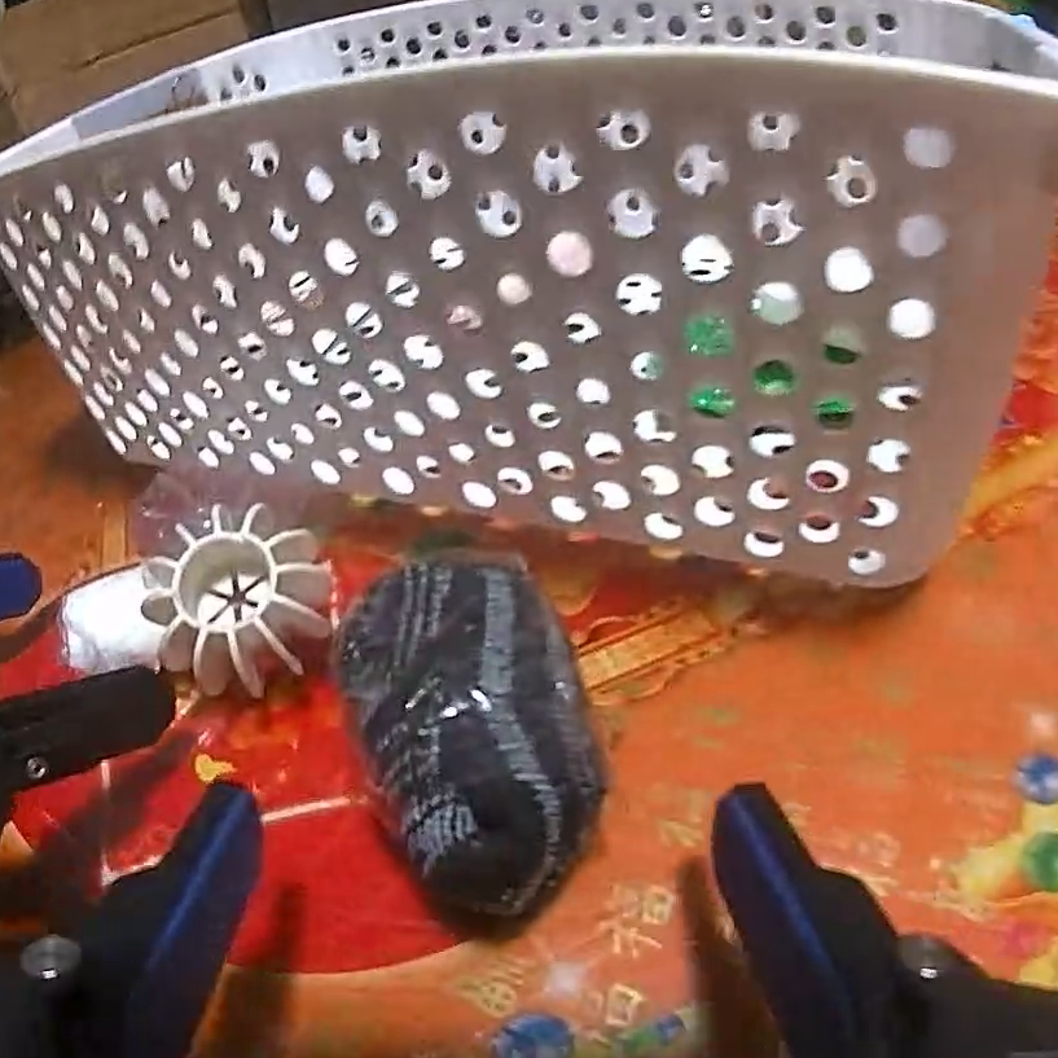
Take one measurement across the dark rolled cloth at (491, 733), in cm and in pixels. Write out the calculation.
Real span ≈ 4.1 cm
Edge pixels: (363, 774), (588, 703)
Span in the image = √((588 - 363)² + (774 - 703)²) = 236 px
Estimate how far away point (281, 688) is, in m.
0.189
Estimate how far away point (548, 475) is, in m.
0.175
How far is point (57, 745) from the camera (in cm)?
13.6
